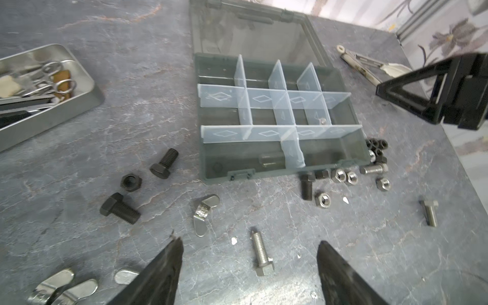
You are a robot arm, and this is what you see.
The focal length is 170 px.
### how far to strafe and how far to raise or lower to aim at the shiny rectangular metal tray at (52, 116)
Report lengths in cm. Answer in JSON. Positive means left and up.
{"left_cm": 24.9, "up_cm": 2.7}

### How far apart sideways are the gripper tips and the translucent plastic dividers at (275, 132), and in what direction, in cm? Answer in JSON. Use signs: + is left.
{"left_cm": -4.6}

### Project the fingertip-to-translucent plastic dividers at (275, 132) vector onto the approach axis: how long is it, in cm? Answer in JSON.
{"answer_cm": 20.3}

